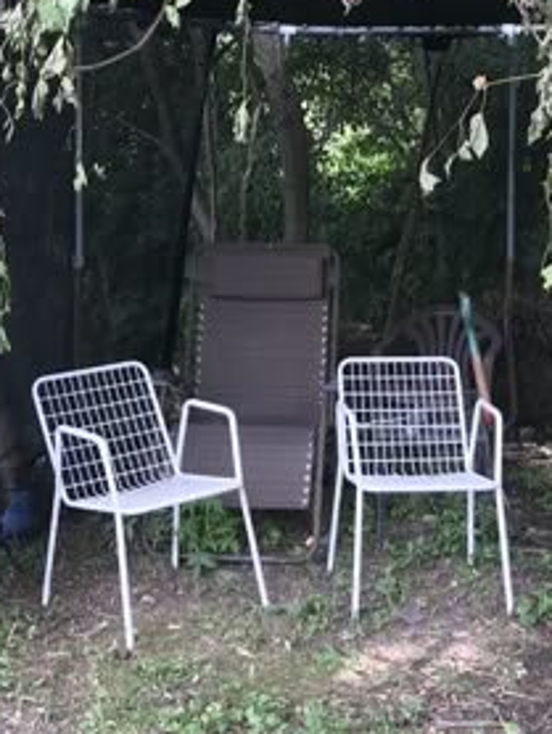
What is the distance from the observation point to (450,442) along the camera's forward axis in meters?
4.77

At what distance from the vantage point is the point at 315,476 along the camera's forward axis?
15.5ft

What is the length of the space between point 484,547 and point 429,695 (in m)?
1.17

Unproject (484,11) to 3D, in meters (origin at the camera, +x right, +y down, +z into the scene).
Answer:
(0.85, -1.44, 5.07)

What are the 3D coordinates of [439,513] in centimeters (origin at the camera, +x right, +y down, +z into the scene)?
(64, 57, 505)

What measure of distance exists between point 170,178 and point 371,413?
1464 mm

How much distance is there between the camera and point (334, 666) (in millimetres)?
3750

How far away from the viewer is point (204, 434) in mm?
4786

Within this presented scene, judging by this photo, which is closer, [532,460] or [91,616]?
[91,616]

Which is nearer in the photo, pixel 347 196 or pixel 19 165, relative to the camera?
pixel 19 165

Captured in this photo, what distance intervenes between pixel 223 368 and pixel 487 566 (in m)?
1.28

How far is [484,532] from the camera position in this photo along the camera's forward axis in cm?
481

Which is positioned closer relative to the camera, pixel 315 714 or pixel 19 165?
pixel 315 714

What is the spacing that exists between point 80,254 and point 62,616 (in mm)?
1370

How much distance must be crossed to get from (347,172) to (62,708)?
4.14 metres

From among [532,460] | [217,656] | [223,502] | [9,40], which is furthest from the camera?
[532,460]

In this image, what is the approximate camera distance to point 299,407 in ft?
16.2

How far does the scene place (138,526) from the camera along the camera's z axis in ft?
15.8

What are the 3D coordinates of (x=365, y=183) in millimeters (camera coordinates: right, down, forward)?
(494, -1012, 7002)

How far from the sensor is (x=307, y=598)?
4.24m

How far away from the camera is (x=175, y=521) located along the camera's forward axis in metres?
4.48

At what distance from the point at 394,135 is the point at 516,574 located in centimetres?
323

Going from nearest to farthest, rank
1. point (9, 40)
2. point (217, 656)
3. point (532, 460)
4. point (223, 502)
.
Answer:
1. point (9, 40)
2. point (217, 656)
3. point (223, 502)
4. point (532, 460)
